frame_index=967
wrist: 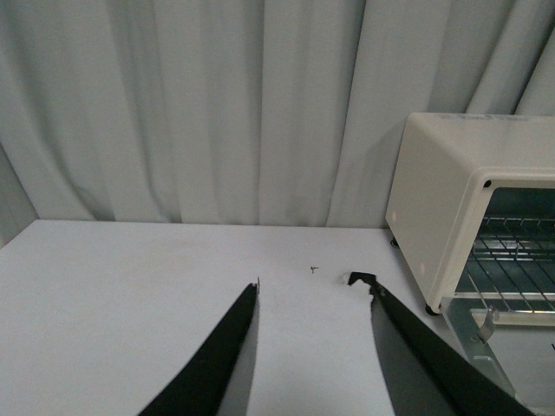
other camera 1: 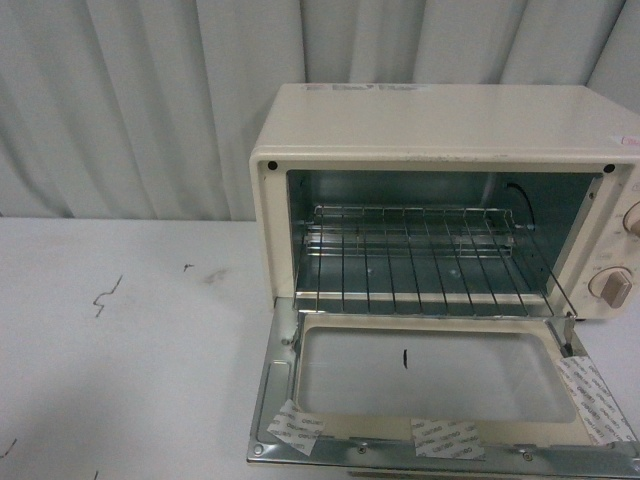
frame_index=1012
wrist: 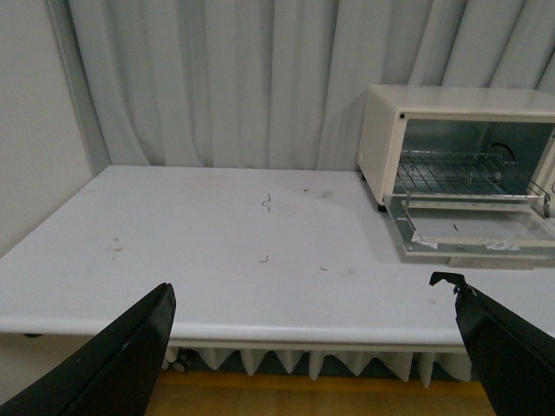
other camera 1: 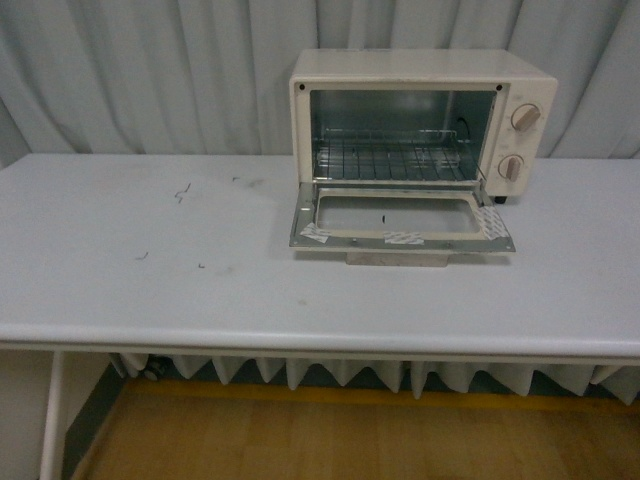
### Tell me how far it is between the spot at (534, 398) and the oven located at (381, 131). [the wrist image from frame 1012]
57.6 cm.

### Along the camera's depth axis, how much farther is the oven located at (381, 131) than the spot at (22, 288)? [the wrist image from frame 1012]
13.5 cm.

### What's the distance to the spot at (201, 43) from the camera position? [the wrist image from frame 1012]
66.7 cm.

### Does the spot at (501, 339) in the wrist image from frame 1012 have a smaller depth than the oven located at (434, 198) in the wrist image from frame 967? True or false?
True.

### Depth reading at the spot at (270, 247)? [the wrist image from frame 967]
55.5 cm.

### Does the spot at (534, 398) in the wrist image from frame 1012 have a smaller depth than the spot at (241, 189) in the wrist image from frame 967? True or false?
True.

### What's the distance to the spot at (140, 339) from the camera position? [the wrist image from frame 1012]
8.0 cm.

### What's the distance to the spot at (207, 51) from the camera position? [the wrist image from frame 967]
43.8 cm.

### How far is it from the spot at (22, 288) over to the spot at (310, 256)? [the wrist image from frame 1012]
40.9 cm.

